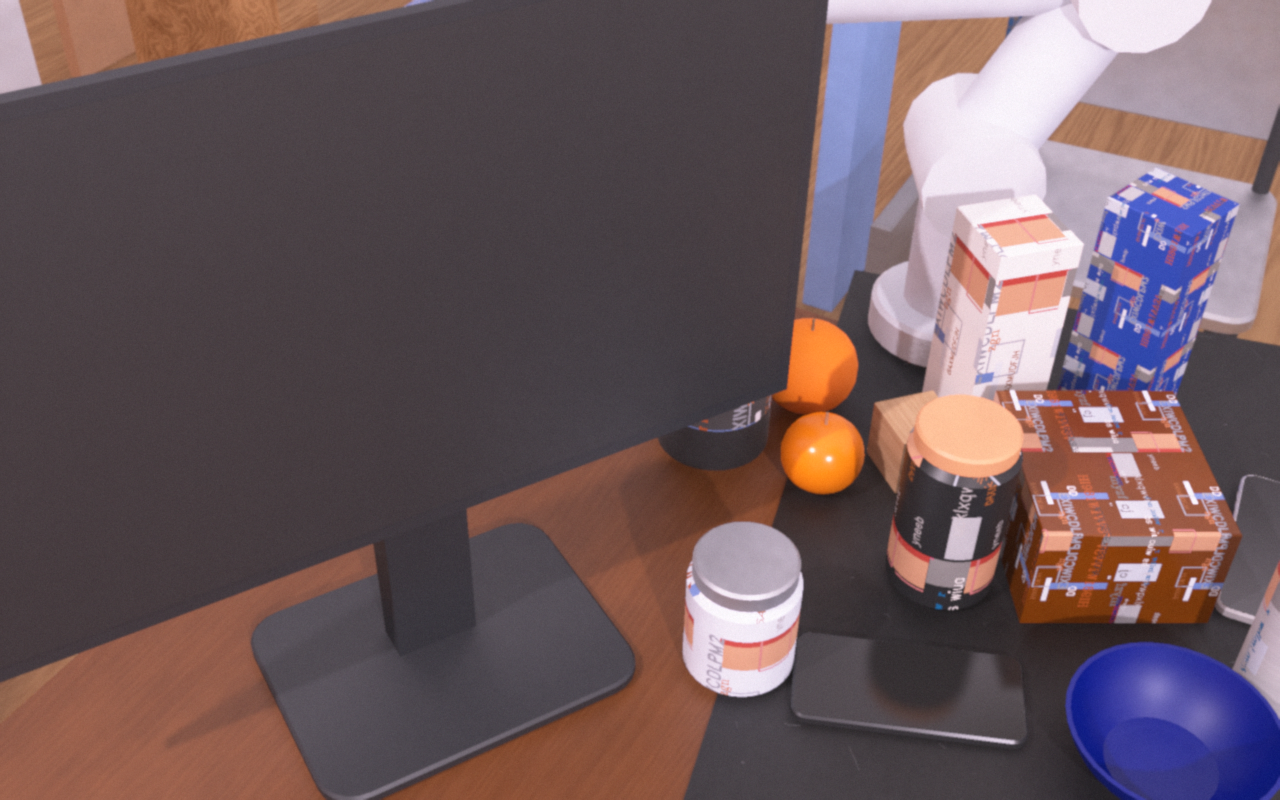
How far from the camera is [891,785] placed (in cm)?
88.1

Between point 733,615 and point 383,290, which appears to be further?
point 733,615

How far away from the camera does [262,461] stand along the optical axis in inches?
30.57

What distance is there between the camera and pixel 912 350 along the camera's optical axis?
119.4 cm

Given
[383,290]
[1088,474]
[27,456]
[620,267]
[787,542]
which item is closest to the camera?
[27,456]

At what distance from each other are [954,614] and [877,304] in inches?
12.68

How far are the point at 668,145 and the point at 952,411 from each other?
0.921 feet

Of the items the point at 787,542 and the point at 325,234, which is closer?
the point at 325,234

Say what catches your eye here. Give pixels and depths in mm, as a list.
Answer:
- bowl (1173, 726): 914 mm

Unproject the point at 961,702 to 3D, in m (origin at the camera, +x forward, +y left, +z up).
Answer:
(0.922, -0.207, -0.195)

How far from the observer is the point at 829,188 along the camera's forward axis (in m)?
2.685

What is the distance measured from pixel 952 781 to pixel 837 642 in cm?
12.1

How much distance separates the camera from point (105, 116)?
0.623 m

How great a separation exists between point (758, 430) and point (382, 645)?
331 mm

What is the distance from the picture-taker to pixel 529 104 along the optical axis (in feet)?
2.407

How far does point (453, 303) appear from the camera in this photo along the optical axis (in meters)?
0.782

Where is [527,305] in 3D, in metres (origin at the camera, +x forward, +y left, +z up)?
(0.811, 0.064, 0.054)

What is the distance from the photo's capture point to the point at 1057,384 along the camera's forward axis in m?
1.189
